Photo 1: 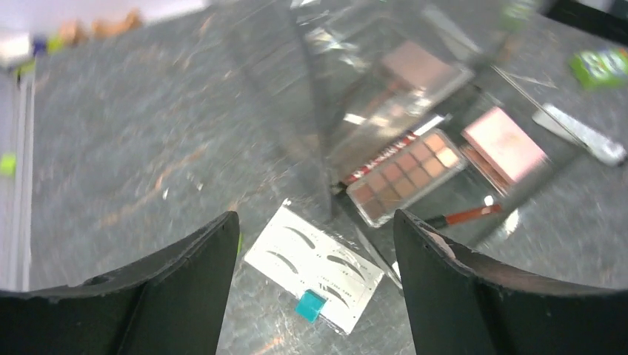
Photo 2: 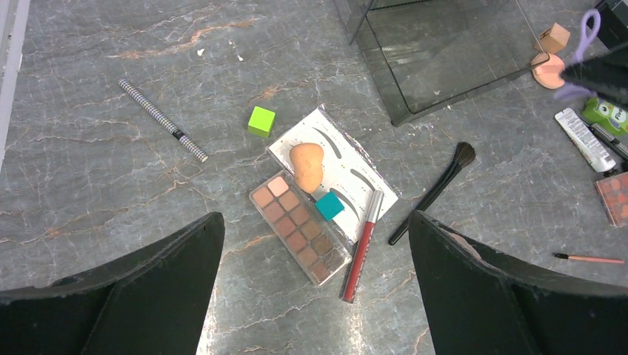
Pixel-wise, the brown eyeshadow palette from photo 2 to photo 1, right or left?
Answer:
right
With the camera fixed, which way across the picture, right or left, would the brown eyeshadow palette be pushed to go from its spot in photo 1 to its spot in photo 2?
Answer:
left
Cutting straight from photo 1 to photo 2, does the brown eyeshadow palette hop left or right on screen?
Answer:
left
